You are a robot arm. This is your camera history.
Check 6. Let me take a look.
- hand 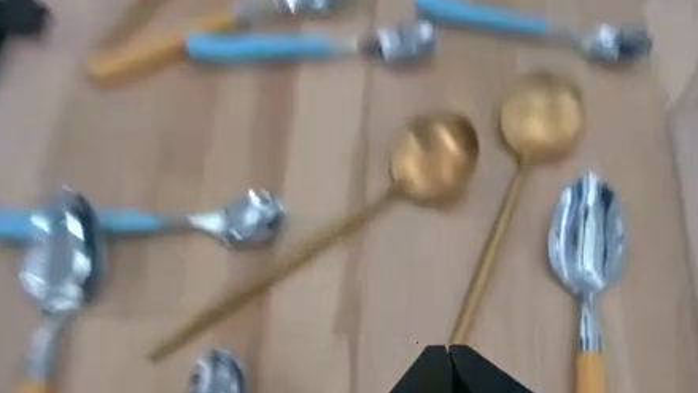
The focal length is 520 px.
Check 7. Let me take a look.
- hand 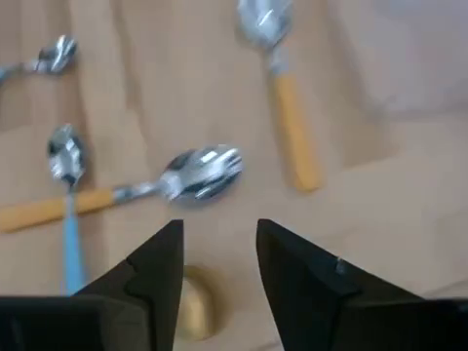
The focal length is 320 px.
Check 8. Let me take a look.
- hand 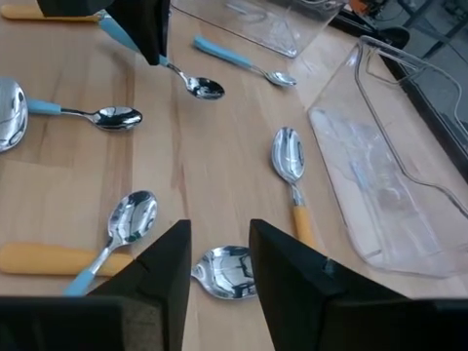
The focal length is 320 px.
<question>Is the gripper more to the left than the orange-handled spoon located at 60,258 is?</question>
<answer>No</answer>
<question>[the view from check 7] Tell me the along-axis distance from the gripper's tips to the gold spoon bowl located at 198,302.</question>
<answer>71 millimetres more.</answer>
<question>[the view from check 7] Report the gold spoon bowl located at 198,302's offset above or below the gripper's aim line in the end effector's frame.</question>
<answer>The gold spoon bowl located at 198,302 is 98 millimetres down.</answer>
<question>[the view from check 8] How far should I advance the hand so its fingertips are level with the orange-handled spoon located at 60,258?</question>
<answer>Roughly 71 millimetres ahead of the tips.</answer>
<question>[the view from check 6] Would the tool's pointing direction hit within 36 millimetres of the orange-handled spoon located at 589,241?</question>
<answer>No</answer>
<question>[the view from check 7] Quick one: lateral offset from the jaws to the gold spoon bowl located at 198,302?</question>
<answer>Should be 6 millimetres left.</answer>
